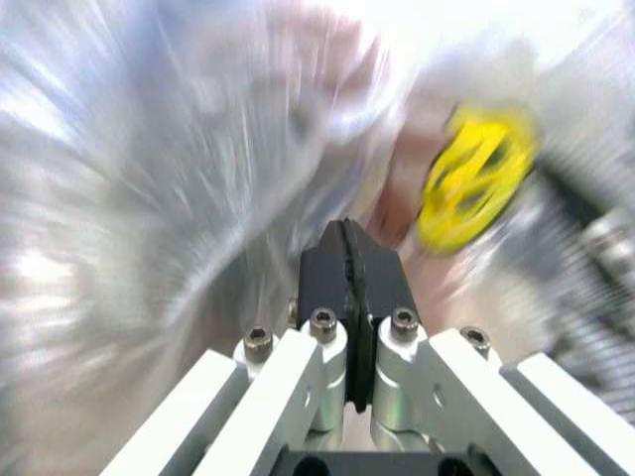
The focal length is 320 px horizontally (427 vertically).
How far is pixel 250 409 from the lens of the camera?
0.206 feet

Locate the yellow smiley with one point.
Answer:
[476, 178]

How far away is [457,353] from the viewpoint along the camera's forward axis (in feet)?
0.24
